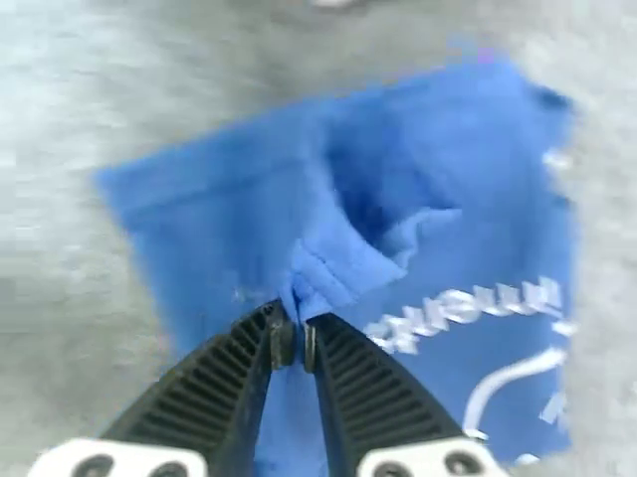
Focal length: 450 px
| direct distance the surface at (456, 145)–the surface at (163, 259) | 0.115 metres |
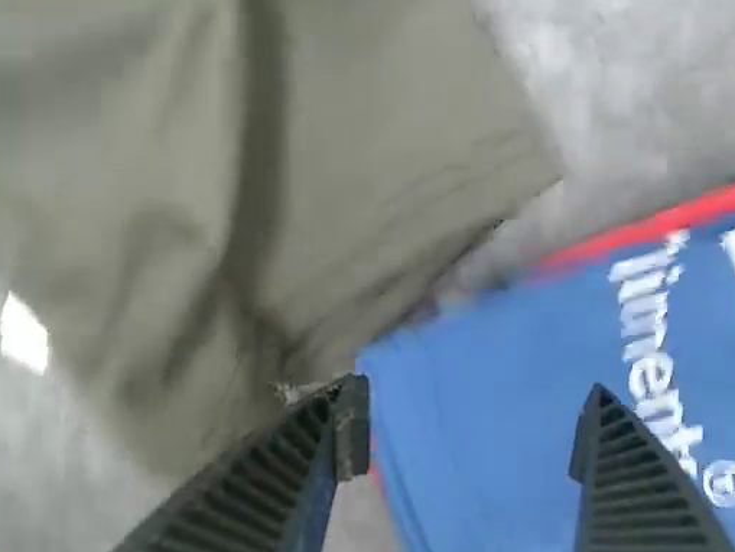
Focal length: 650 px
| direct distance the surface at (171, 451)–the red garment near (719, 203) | 0.194 metres |
